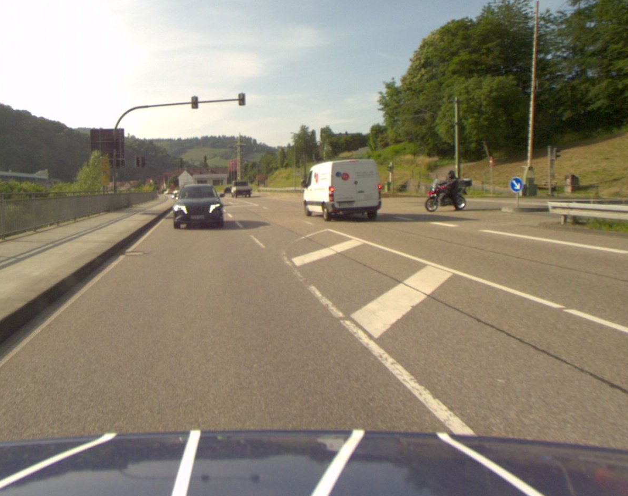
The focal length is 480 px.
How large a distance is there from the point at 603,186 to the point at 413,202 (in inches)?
594

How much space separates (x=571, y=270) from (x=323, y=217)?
41.7 feet

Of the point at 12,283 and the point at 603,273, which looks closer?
the point at 12,283

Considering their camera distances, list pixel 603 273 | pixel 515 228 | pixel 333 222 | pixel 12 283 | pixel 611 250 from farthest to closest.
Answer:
pixel 333 222 → pixel 515 228 → pixel 611 250 → pixel 603 273 → pixel 12 283

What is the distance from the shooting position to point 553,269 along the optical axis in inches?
363

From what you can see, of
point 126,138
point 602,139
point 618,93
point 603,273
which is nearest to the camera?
point 603,273

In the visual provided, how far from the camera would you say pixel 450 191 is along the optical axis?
23385 millimetres

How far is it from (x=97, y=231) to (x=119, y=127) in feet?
50.0

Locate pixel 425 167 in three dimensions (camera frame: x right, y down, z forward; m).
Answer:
(11.48, -9.19, 57.75)

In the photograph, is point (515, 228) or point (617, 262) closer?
point (617, 262)

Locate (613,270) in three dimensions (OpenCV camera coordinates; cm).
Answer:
(445, 27, 906)

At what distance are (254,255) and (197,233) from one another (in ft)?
21.5

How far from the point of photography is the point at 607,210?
13027 millimetres

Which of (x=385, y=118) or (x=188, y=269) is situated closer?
(x=188, y=269)

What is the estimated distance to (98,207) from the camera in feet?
71.6

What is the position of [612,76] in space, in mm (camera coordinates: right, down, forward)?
(26324, -16217, 51113)

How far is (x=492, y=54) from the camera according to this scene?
55664 millimetres

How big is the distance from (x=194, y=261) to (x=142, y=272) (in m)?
1.69

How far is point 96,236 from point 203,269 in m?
6.27

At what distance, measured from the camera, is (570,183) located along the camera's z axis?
38.2 metres

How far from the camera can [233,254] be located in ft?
35.0

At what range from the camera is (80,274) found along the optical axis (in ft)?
25.5

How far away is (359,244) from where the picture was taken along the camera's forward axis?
1236 cm
